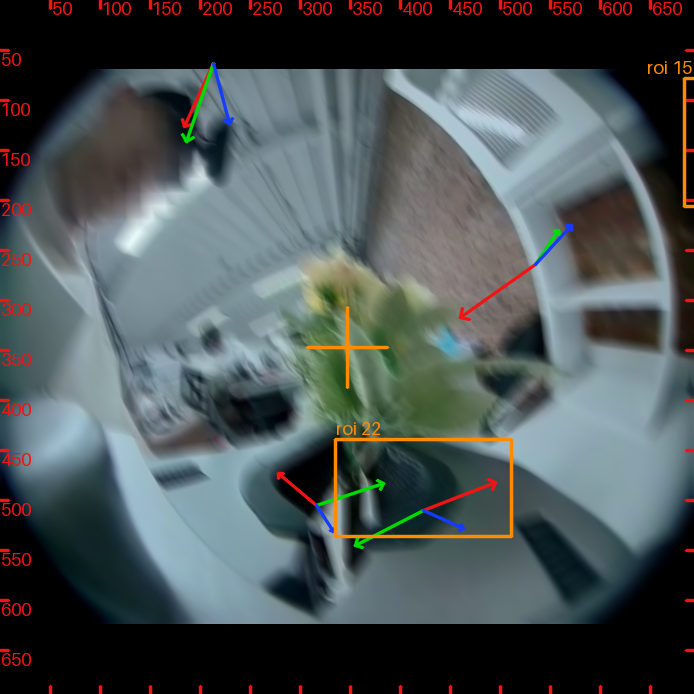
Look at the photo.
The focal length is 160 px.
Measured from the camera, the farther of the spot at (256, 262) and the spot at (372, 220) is the spot at (256, 262).
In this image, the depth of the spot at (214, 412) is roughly 19 centimetres.
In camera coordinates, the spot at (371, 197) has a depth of 155 centimetres.
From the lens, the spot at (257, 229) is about 184 centimetres away.
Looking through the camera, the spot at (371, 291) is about 11 centimetres away.
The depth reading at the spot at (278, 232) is 209 centimetres.
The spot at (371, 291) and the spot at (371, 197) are 226 centimetres apart.
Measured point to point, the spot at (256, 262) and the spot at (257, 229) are 88 centimetres apart.
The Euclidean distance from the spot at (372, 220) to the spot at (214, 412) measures 248 centimetres.
